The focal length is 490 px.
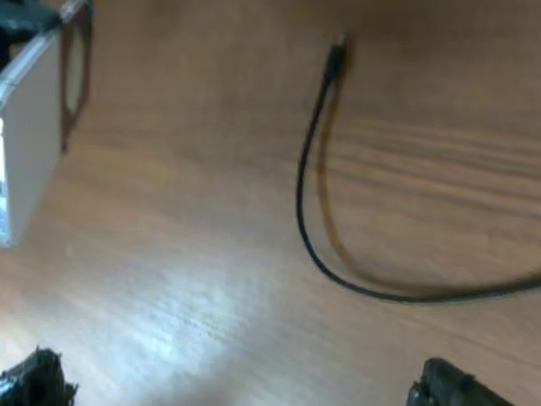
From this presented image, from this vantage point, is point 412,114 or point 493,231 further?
point 412,114

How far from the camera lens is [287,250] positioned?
33.7cm

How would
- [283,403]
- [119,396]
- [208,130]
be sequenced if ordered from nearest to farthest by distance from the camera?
[283,403] → [208,130] → [119,396]

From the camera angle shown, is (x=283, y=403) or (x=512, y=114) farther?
(x=283, y=403)

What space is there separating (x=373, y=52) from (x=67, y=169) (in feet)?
1.215

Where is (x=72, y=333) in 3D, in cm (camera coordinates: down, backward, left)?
(14.0, -51.8, 21.3)

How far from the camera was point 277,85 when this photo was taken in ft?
1.134

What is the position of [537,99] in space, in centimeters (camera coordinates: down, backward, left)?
(-5.0, -24.3, -12.9)

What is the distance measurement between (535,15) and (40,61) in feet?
0.762

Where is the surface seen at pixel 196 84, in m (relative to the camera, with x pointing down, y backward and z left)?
(-0.097, -0.400, 0.061)

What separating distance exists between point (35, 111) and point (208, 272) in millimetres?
210

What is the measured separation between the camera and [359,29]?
30.5cm

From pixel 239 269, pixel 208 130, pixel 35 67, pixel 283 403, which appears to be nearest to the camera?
pixel 35 67

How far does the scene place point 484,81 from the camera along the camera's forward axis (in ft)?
0.849

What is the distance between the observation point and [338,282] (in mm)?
304

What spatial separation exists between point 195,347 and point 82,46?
24.2 centimetres

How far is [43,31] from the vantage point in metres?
0.223

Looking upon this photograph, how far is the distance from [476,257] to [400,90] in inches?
4.02

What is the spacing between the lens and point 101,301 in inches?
18.98

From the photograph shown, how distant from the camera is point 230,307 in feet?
1.214

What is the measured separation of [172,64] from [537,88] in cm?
28.4

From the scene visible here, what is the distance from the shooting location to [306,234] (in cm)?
32.3

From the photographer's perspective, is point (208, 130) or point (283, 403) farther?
point (208, 130)
